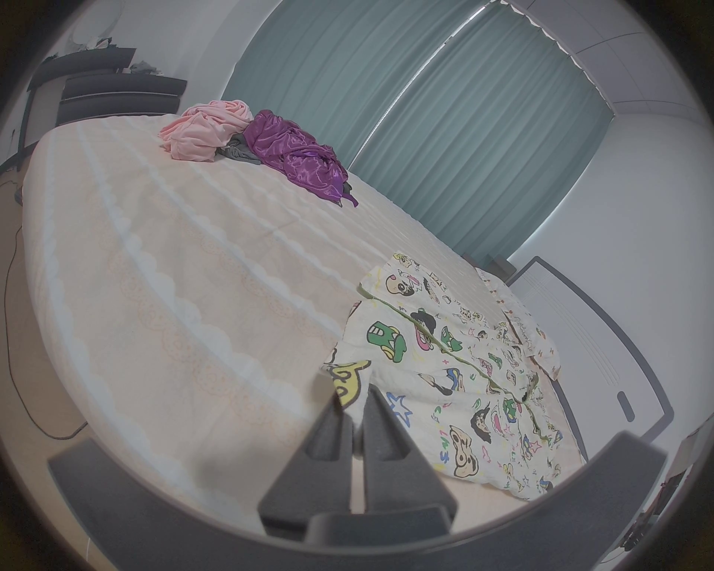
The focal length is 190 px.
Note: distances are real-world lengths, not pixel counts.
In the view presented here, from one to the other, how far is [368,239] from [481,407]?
35.2 cm

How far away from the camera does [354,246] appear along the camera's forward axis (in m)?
0.337

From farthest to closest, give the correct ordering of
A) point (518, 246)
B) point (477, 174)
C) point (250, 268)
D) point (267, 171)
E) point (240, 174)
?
point (518, 246) → point (477, 174) → point (267, 171) → point (240, 174) → point (250, 268)

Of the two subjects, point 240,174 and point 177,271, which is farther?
point 240,174

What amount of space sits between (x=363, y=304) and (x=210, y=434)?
0.171 m

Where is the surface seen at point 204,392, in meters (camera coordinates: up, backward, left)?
(-0.060, -0.082, 0.084)

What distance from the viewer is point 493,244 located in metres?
1.543

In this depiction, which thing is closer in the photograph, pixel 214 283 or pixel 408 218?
pixel 214 283

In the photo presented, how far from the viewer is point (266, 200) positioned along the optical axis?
275 millimetres

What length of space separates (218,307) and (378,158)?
5.387 feet

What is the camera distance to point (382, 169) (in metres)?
1.403

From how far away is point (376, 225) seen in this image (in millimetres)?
526

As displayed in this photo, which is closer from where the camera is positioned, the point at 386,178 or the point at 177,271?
the point at 177,271

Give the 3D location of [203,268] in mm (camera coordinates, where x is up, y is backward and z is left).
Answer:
(13, -132, 124)

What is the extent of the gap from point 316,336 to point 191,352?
0.306ft

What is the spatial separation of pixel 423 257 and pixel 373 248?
263 mm

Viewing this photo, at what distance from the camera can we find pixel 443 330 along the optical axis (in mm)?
276

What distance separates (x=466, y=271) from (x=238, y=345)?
1110 mm

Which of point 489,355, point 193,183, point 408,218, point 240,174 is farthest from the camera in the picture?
point 408,218

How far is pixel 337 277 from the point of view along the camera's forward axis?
0.782 ft

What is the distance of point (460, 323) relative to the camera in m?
0.334

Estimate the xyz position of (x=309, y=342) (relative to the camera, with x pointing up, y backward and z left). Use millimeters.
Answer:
(-46, -148, 37)

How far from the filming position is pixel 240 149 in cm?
34.2
